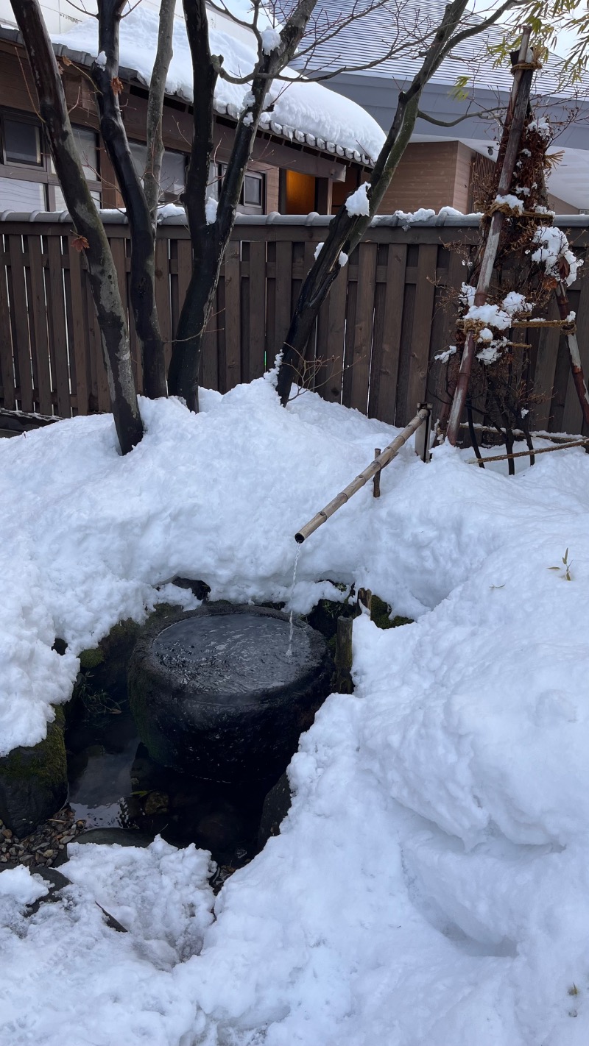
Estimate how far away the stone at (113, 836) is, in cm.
335.9
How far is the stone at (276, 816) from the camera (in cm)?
319.5
